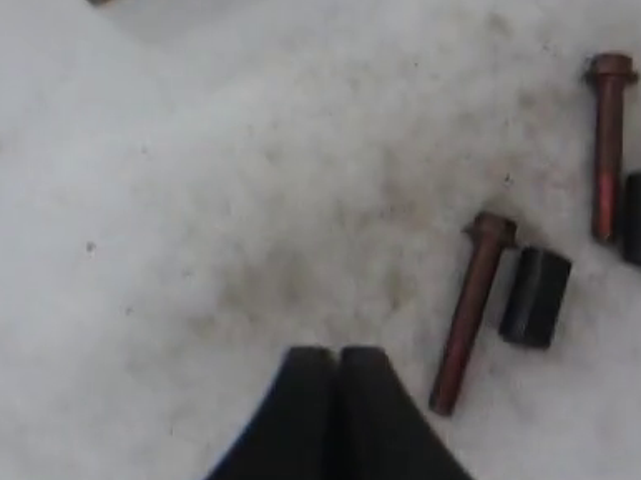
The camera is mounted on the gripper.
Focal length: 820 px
In camera coordinates, the spot at pixel [404, 296] has a depth of 30.3 centimetres.
The distance between the lens and the spot at pixel [414, 347] is 29.9 centimetres.
Seen from the camera, the spot at pixel [636, 264] lies at a depth of 31.0 centimetres.
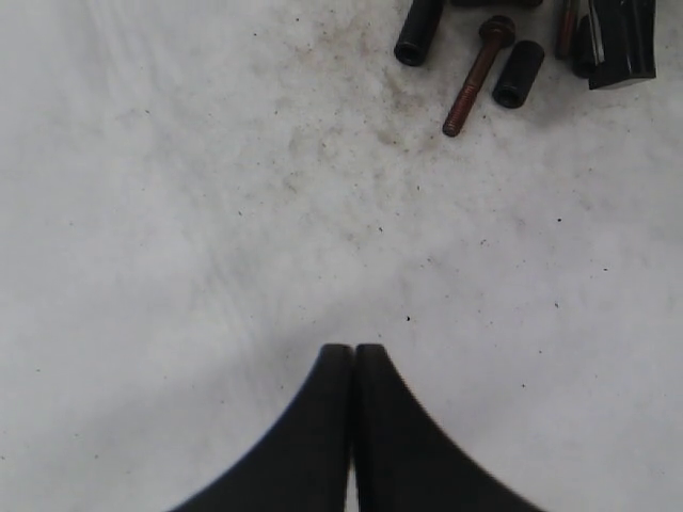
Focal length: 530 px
In camera coordinates, the spot at pixel [511, 483] has a depth of 24.2 centimetres.
The distance between the lens and the spot at pixel [66, 368] is 21.9 centimetres.
Seen from the camera, the spot at pixel [231, 122] lies at a depth of 26.0 centimetres.
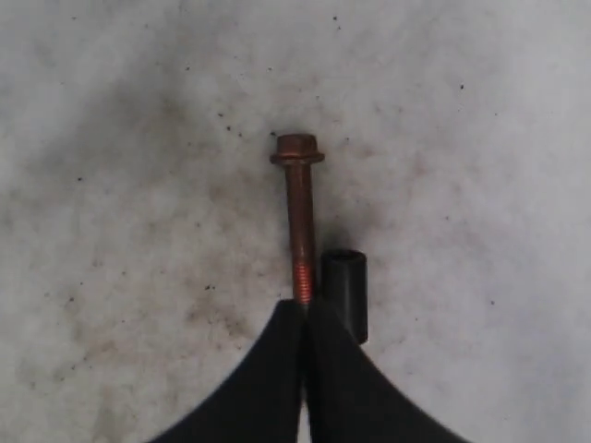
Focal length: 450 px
In camera coordinates, the spot at pixel [501, 45] has a depth of 19.6 centimetres.
The distance between the lens and the spot at pixel [380, 191] is 19.0 centimetres.
Seen from the camera, the spot at pixel [68, 19] lies at a depth of 14.7 centimetres.
